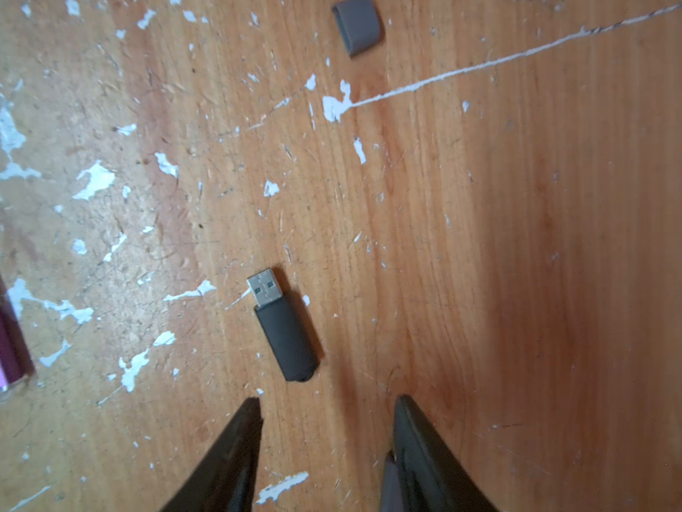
Question: What's the approach distance from the fingertips to the small grey cap @ (x=355, y=18)? Round it.
Answer: 9 cm.

Question: If we only count the gripper's forward direction, how far is the black usb drive @ (x=296, y=356) from the fingertips? Round it.
Answer: 4 cm.

Question: With depth held fixed, what translation aligns the gripper with the small grey cap @ (x=355, y=18)? Round it.
Answer: Right 1 cm, then up 12 cm.

Question: Looking at the image, does the black usb drive @ (x=296, y=356) sit to the right of the end effector?
Answer: No.

